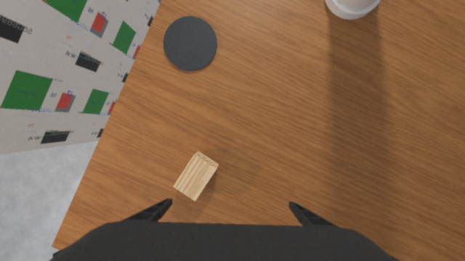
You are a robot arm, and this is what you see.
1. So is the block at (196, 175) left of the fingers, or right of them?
I'm going with left.
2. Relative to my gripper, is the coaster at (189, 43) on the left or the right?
The answer is left.
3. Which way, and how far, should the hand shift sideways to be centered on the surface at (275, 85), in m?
0.074 m right to line up with the surface at (275, 85).
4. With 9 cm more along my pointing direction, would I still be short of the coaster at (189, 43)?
Yes
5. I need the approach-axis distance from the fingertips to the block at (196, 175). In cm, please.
About 16.0 cm, forward only.
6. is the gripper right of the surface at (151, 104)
Yes
